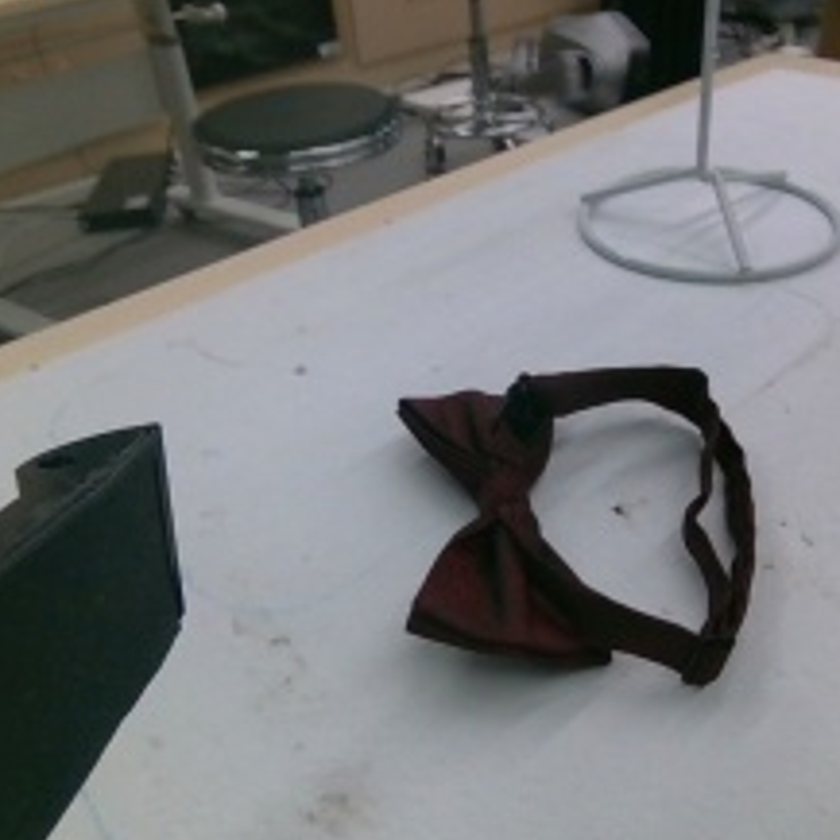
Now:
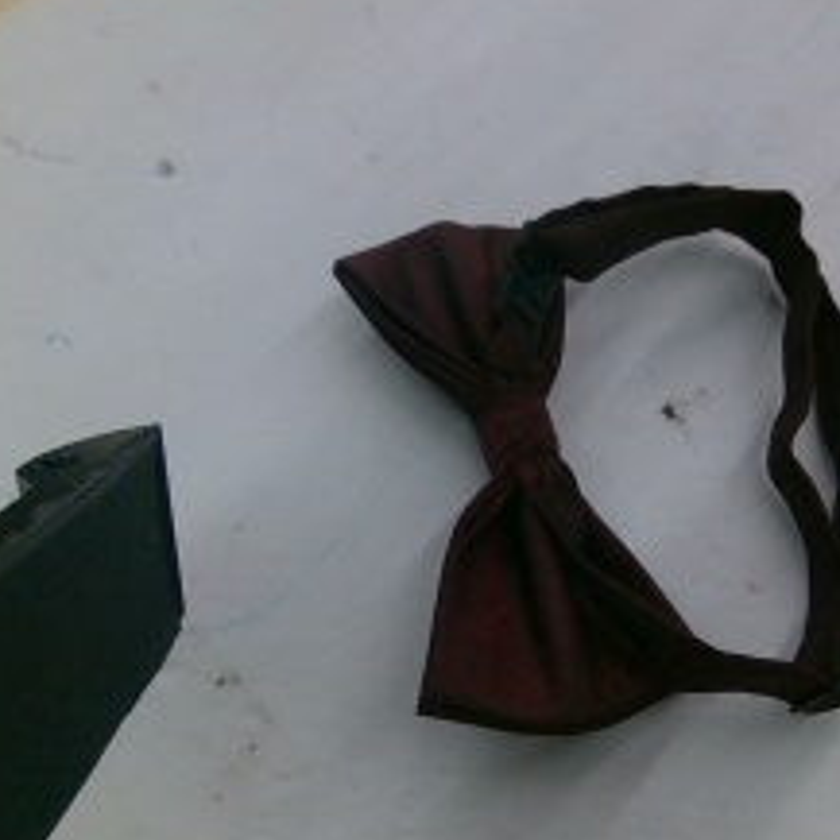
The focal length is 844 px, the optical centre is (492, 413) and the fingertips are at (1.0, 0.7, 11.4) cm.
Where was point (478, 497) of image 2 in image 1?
[468, 525]
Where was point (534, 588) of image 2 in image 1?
[499, 579]
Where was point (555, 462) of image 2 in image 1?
[525, 508]
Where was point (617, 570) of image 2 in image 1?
[560, 565]
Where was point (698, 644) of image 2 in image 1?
[607, 601]
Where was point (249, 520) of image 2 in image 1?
[314, 554]
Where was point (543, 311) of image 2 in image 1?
[530, 431]
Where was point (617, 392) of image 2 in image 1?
[583, 497]
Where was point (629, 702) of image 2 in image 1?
[556, 649]
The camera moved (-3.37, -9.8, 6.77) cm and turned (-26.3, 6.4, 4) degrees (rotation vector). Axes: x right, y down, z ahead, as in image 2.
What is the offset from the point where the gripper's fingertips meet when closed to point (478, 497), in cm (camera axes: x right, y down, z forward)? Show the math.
In image 1: (468, 525)
Lens distortion: small
Without the rotation = (468, 525) rotated by (26.3, -6.4, -4) degrees = (362, 131)
Parallax in y = 131 - 497 = -366 px
Pixels from centre = 131 - 413 = -282 px
Depth = (focal length · move down - pixels from centre · move ahead) / parallax = (844 · (-9.8) - (-282) · 6.77) / (-366) = (-8271.2 - (-1909.14)) / (-366) = -6362.06 / (-366) = 17.4 cm
Right of the camera = (x - centre x) · depth / focal length = (478 - 492) · 17.4 / 844 = -0.3 cm
Down from the camera = (y - centre y) · depth / focal length = (497 - 413) · 17.4 / 844 = 1.7 cm
Offset = (right, down, depth) - fingertips = (-0.3, 1.7, 17.4) - (1.0, 0.7, 11.4) = (-1.3, 1.0, 6.0) cm
Is that point where the fingertips would close? no
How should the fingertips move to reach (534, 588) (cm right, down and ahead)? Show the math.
In image 1: (499, 579)
Lens distortion: small
Without the rotation = (499, 579) rotated by (26.3, -6.4, -4) degrees = (400, 186)
Parallax in y = 186 - 588 = -402 px
Pixels from centre = 186 - 413 = -227 px
Depth = (focal length · move down - pixels from centre · move ahead) / parallax = (844 · (-9.8) - (-227) · 6.77) / (-402) = (-8271.2 - (-1536.79)) / (-402) = -6734.41 / (-402) = 16.8 cm
Right of the camera = (x - centre x) · depth / focal length = (534 - 492) · 16.8 / 844 = 0.8 cm
Down from the camera = (y - centre y) · depth / focal length = (588 - 413) · 16.8 / 844 = 3.5 cm
Offset = (right, down, depth) - fingertips = (0.8, 3.5, 16.8) - (1.0, 0.7, 11.4) = (-0.2, 2.8, 5.4) cm
Is that point where the fingertips would close? no
